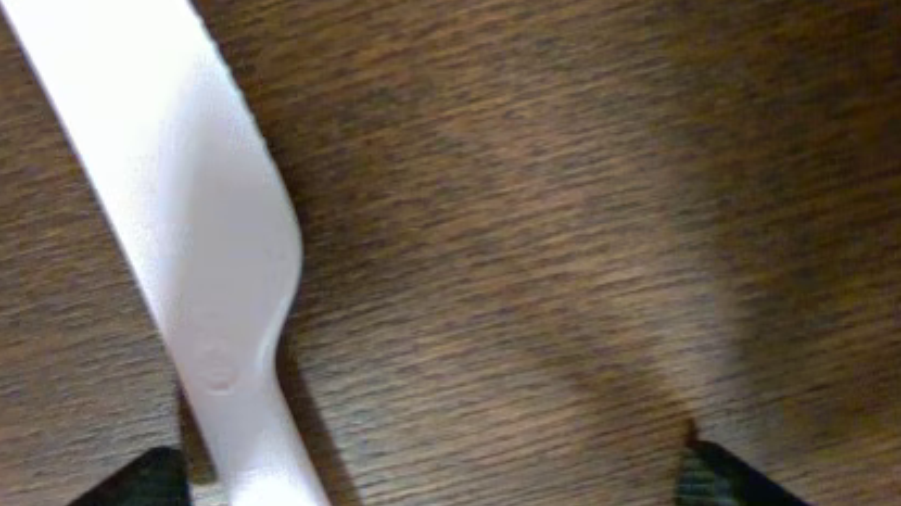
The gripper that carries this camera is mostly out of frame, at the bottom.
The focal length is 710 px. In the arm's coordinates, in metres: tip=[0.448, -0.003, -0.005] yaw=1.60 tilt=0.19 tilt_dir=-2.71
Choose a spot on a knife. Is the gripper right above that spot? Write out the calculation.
Knife: pixel (176, 187)
Where the gripper would land: (435, 464)
Offset right in the picture: about -0.033 m
Offset up in the picture: about 0.039 m
Picture right, in the arm's axes = (cos(yaw), sin(yaw)) = (cos(1.60), sin(1.60)) = (-0.029, 1.000)
Picture up, in the arm's axes = (-sin(yaw), cos(yaw)) = (-1.000, -0.029)
Move = offset right * picture right + offset up * picture up = -0.033 * (-0.029, 1.000) + 0.039 * (-1.000, -0.029) = (-0.038, -0.034) m
Target = tip + move = (0.448, -0.003) + (-0.038, -0.034) = (0.410, -0.037) m
Length of the move = sqrt((-0.038)^2 + (-0.034)^2) = 0.051 m
Lined up (within 0.02 m)? 0.051 >= 0.02, so no
